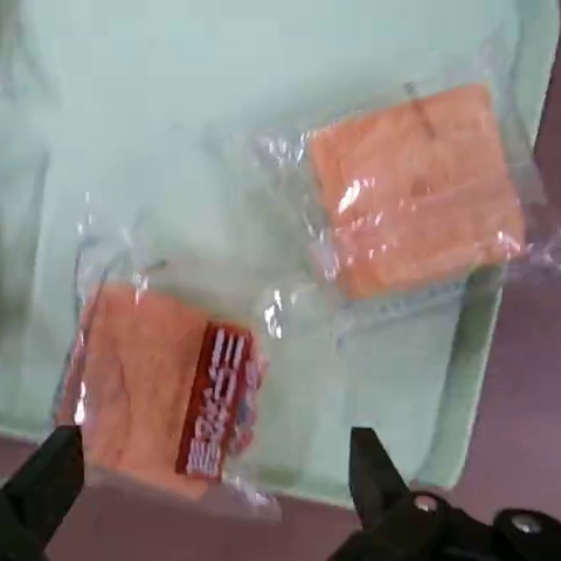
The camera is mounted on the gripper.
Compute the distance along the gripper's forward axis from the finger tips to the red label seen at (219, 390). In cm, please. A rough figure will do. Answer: 2
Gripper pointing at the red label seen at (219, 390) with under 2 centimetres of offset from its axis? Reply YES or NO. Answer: YES
